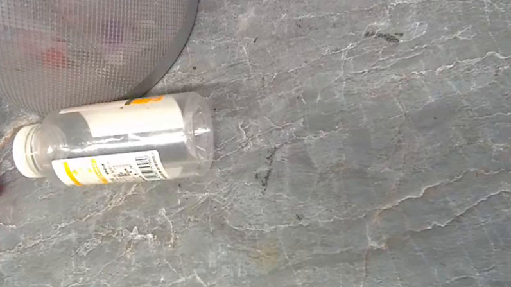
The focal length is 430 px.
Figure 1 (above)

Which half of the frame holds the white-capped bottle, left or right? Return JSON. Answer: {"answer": "left"}
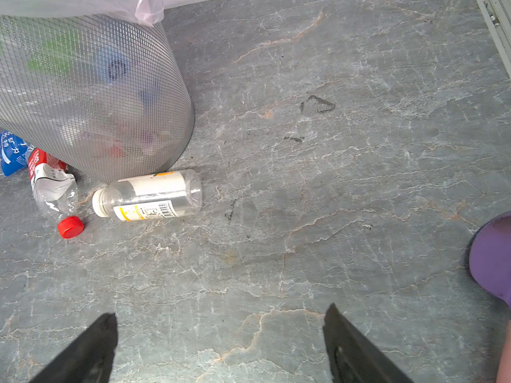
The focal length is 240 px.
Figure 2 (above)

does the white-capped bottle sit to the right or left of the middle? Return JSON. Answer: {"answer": "left"}
